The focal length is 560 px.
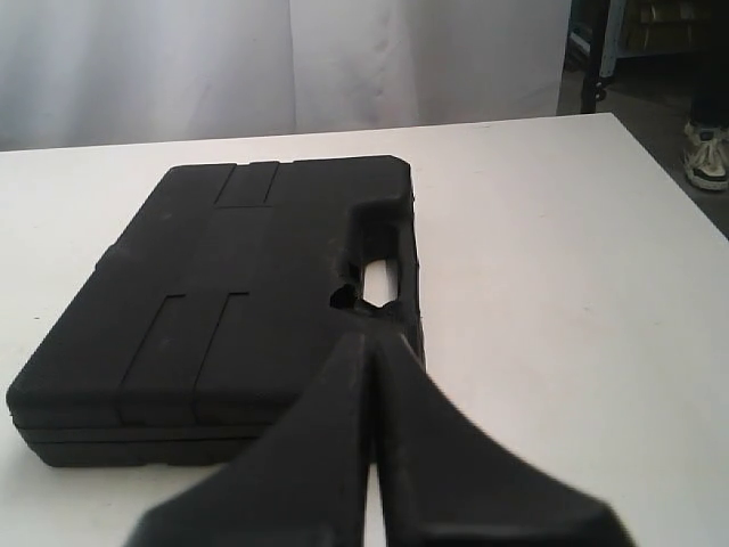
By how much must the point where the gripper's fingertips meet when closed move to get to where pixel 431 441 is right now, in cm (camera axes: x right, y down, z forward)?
(0.7, -0.8, -4.5)

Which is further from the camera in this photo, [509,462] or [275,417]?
[275,417]

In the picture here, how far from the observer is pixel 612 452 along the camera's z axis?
29.9 centimetres

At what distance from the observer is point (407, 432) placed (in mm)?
77

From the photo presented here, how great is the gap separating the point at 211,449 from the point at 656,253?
35.1 centimetres

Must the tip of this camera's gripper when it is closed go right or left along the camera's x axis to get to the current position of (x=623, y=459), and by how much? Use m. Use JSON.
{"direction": "right", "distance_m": 0.134}

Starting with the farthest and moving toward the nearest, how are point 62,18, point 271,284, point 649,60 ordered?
point 649,60 → point 62,18 → point 271,284

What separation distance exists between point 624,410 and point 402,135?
41.3 cm

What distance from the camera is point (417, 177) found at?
0.565 meters

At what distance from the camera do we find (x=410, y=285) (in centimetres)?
37.2

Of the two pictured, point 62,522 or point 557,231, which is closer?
point 62,522

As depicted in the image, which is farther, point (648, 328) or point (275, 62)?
point (275, 62)

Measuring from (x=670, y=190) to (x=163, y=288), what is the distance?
1.443ft

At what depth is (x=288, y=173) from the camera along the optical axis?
46.7cm

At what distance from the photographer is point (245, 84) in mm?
772

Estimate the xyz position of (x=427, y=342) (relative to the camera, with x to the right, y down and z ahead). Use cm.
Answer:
(4.3, 6.1, 37.4)

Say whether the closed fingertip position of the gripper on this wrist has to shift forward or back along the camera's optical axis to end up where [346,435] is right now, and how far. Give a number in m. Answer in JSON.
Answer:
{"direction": "back", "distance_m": 0.044}

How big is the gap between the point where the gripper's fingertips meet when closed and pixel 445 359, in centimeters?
24.7

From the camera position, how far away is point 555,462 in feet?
0.971

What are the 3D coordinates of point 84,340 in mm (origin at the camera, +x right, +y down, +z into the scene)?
(-155, 50, 315)

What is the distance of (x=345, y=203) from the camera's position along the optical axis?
421 millimetres

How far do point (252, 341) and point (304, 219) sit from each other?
0.125 metres

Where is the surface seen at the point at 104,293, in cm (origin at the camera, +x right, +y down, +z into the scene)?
(-15.9, 2.6, 34.8)

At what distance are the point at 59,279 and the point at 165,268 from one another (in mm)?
150

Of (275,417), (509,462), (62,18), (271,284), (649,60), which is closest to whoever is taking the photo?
(509,462)

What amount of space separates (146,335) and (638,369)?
290 mm

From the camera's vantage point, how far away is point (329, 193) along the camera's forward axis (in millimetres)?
435
